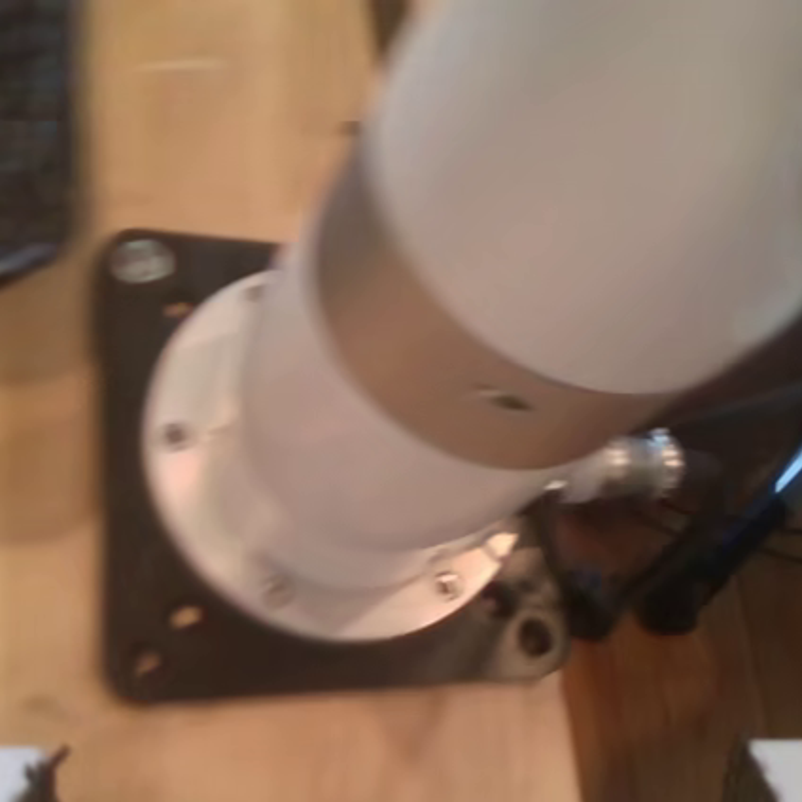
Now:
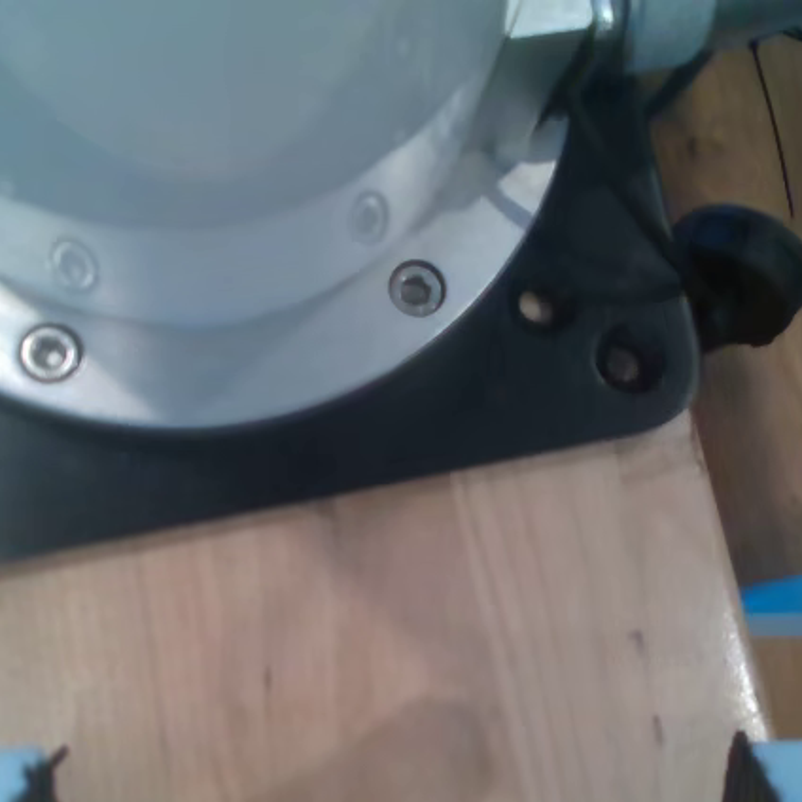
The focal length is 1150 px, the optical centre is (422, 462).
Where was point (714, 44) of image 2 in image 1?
[597, 503]
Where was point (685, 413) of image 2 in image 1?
[557, 672]
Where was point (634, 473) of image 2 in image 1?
[531, 699]
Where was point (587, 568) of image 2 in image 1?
[504, 746]
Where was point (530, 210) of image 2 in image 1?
[501, 556]
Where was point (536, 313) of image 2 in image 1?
[492, 606]
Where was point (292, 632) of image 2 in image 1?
[355, 759]
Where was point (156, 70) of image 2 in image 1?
moved
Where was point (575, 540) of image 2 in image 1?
[500, 730]
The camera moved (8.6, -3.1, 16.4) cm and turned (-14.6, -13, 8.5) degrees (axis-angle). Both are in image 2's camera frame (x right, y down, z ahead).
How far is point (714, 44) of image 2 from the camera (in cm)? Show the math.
In image 1: (597, 503)
Lens distortion: small
Corrected for the turn = (597, 503) rotated by (14.6, 13, -8.5) degrees = (870, 149)
Shift in x = 870 - 714 = 156 px
Pixels from centre = 870 - 422 = 448 px
Depth = (focal length × move right - pixels from centre × move ahead) / shift = (1150 × 8.6 - 448 × 16.4) / 156 = (9890 - 7347.2) / 156 = 2542.8 / 156 = 16.3 cm
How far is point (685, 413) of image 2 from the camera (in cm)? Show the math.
In image 1: (557, 672)
Lens distortion: small
Corrected for the turn = (557, 672) rotated by (14.6, 13, -8.5) degrees = (840, 336)
Shift in x = 840 - 685 = 155 px
Pixels from centre = 840 - 422 = 418 px
Depth = (focal length × move right - pixels from centre × move ahead) / shift = (1150 × 8.6 - 418 × 16.4) / 155 = (9890 - 6855.2) / 155 = 3034.8 / 155 = 19.6 cm
